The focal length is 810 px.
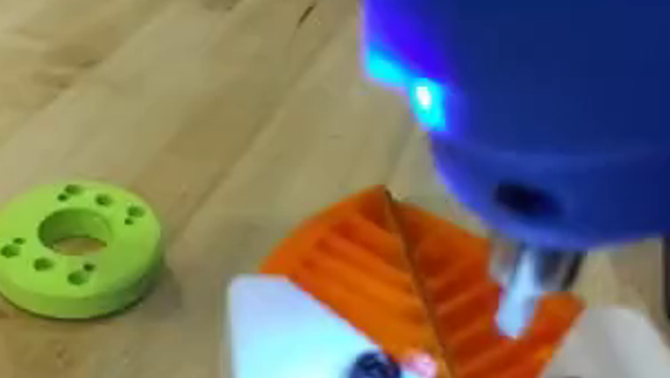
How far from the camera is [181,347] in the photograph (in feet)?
1.222

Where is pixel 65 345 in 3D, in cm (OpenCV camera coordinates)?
(-12.3, 7.3, 35.9)

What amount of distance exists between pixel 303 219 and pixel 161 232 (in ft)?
0.272

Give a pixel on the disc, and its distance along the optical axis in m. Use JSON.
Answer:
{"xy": [74, 247], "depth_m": 0.404}

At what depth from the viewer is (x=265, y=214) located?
463mm

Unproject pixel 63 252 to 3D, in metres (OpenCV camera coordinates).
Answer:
(-0.139, 0.033, 0.400)

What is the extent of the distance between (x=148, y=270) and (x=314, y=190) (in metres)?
0.135

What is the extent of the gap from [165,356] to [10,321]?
77mm

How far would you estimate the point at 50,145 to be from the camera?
0.483 meters

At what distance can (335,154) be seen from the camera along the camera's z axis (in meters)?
0.523

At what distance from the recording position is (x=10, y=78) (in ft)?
1.771

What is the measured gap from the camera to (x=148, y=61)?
58.8 centimetres

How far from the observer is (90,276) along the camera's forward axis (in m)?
0.370

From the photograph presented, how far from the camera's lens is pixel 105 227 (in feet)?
1.328

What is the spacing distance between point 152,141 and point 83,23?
177mm
